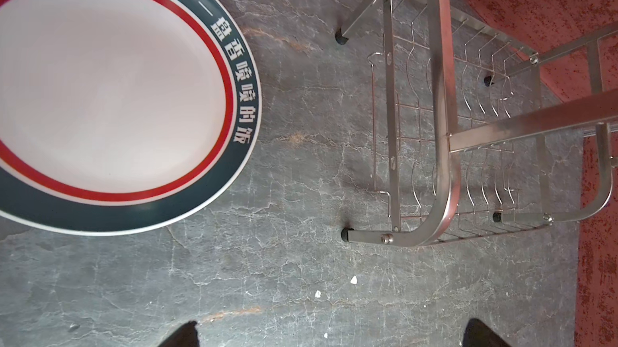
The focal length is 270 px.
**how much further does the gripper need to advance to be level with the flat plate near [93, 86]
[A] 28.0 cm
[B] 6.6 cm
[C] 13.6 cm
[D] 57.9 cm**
[C]

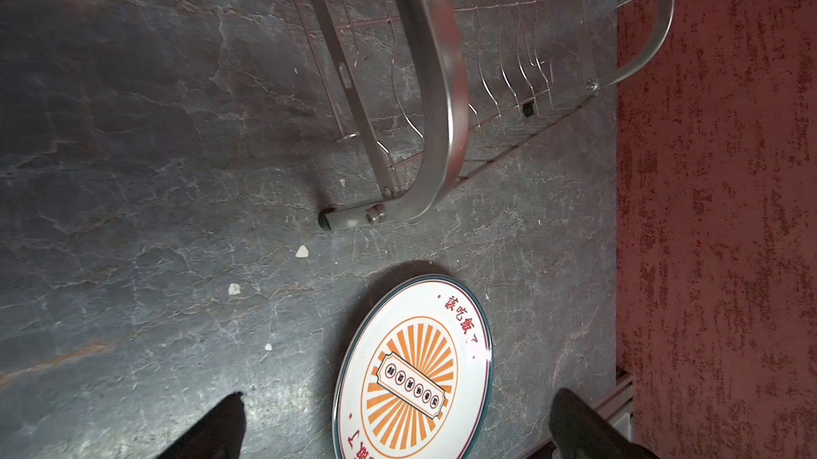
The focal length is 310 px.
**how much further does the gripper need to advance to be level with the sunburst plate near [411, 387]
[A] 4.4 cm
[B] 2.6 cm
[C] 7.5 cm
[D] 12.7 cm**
[D]

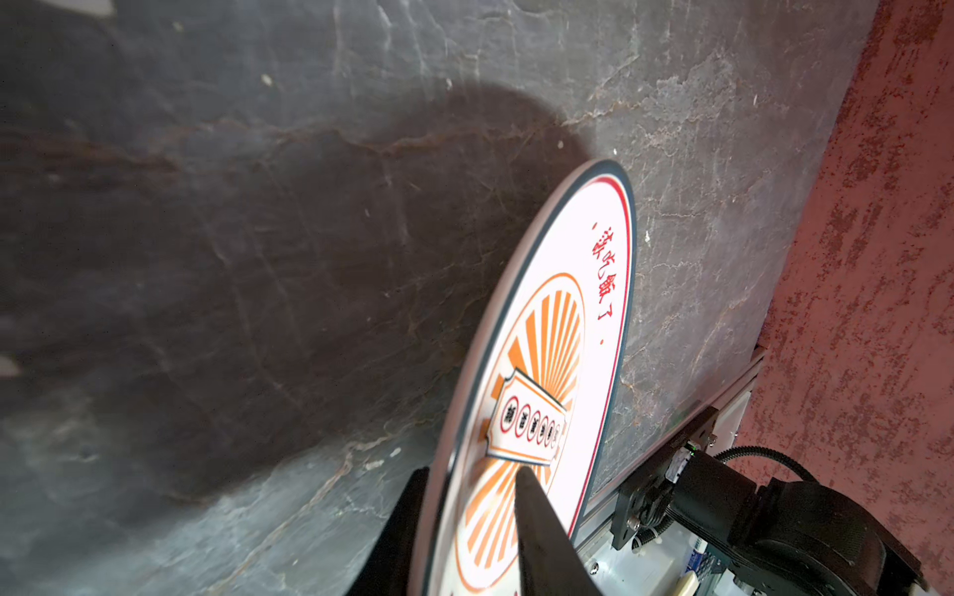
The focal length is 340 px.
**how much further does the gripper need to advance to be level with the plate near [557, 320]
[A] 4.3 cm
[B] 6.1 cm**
[B]

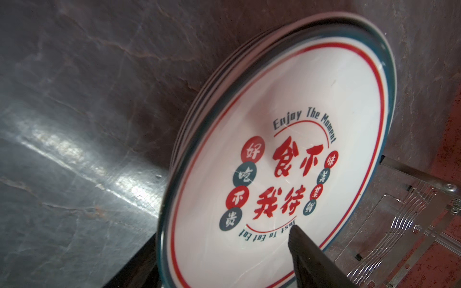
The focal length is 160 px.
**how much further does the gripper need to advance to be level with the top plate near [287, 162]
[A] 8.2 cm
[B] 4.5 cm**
[B]

